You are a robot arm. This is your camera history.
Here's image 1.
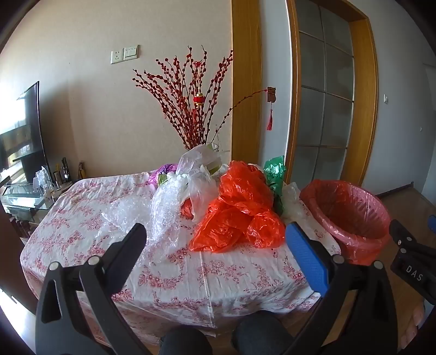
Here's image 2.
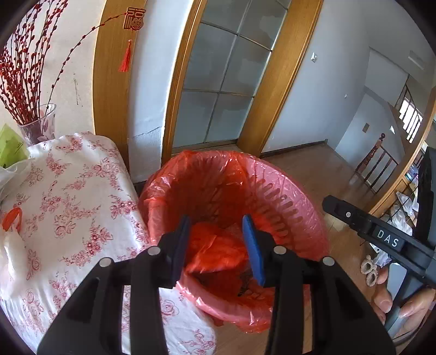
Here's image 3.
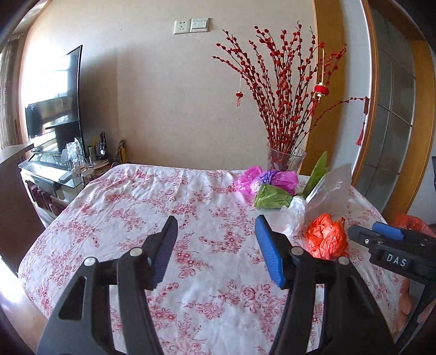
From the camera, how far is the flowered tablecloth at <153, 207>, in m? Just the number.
0.264

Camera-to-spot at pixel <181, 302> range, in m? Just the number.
0.133

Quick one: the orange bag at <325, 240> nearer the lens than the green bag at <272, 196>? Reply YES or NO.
YES.

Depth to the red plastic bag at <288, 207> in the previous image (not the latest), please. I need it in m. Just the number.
0.315

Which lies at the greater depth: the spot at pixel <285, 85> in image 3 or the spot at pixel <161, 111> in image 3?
spot at pixel <161, 111> in image 3

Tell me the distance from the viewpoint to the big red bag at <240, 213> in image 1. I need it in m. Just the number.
0.272

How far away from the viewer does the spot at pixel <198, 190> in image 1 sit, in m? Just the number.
0.304

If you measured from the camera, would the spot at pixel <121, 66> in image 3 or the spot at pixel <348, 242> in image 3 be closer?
spot at pixel <348, 242> in image 3

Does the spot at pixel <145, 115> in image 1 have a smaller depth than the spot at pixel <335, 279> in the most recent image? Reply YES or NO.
NO.

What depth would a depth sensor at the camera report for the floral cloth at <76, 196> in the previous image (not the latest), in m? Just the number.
0.169

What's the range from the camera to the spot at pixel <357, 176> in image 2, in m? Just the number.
2.785

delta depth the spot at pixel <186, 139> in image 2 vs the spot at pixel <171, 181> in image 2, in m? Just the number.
1.157

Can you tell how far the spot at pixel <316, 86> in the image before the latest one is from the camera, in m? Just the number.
1.419

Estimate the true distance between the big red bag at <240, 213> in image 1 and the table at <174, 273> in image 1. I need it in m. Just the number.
0.142

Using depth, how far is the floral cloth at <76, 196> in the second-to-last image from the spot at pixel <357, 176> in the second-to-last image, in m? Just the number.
4.269

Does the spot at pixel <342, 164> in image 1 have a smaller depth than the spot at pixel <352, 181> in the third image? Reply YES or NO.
NO.

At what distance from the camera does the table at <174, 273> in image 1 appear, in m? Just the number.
0.210

